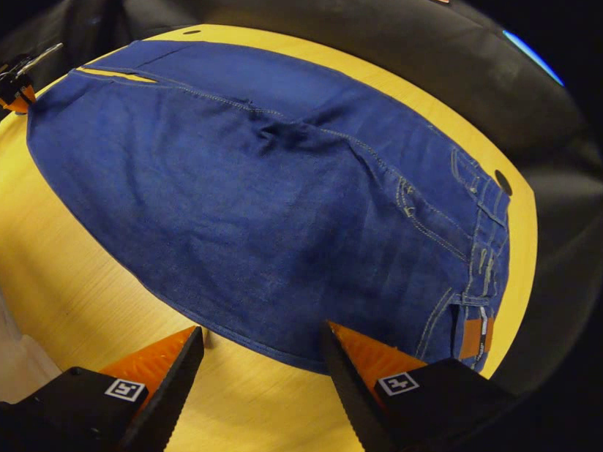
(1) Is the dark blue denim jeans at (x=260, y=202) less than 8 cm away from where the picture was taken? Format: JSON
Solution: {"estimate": false}
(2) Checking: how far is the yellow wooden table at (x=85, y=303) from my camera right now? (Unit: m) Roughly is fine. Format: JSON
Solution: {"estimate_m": 0.12}
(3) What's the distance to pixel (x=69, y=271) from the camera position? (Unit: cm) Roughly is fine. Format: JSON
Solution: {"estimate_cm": 13}
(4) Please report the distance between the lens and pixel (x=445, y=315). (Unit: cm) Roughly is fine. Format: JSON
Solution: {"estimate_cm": 16}
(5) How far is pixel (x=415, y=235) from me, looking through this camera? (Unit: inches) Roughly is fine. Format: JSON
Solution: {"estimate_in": 7}
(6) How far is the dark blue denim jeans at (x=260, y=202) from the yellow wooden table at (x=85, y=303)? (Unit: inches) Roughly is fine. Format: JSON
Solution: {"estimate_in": 7}
